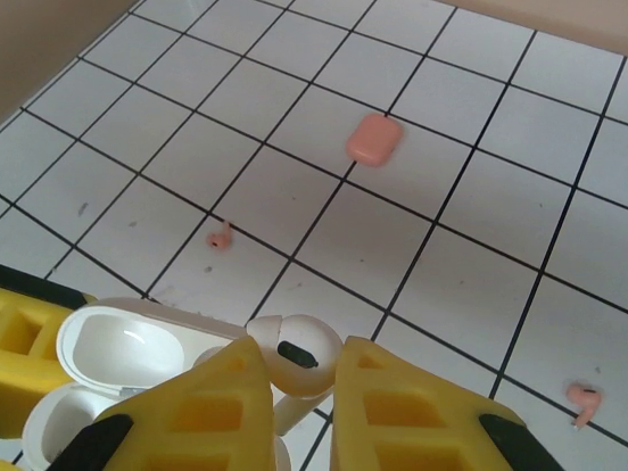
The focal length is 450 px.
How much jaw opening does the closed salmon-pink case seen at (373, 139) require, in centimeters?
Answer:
About 4.6 centimeters.
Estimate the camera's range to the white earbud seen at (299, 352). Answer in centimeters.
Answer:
Roughly 8.9 centimeters from the viewpoint.
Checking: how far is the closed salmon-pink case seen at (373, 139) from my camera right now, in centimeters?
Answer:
I'd estimate 46.1 centimeters.
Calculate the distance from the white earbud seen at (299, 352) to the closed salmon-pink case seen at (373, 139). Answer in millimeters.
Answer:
My estimate is 392 millimeters.
